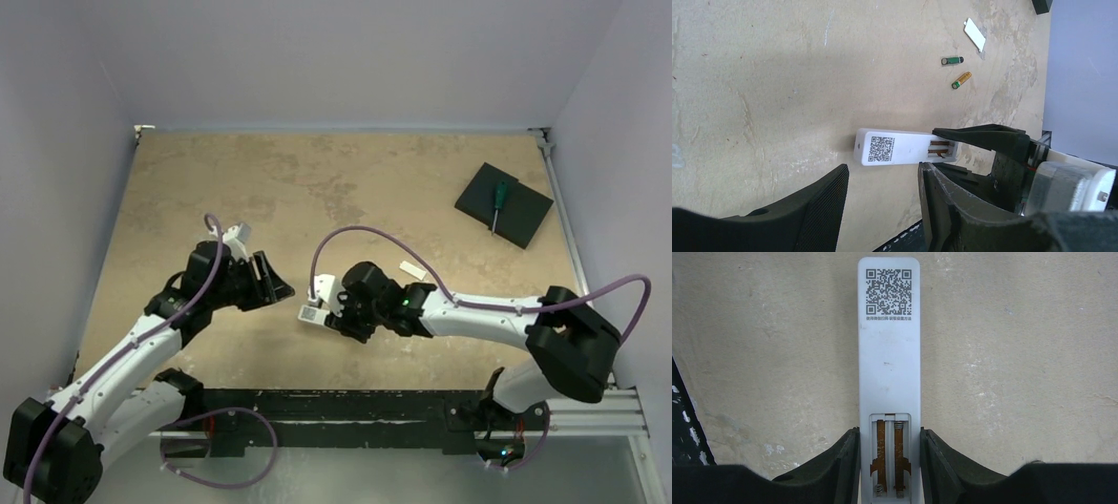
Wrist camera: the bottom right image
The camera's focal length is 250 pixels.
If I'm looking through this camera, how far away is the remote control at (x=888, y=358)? 133 mm
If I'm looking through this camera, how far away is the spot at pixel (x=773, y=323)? 169 mm
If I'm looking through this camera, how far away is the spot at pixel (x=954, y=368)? 183 mm
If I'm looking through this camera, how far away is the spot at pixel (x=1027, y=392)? 190 mm
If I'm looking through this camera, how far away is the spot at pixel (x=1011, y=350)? 186 mm
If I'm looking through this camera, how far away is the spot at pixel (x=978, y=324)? 182 mm
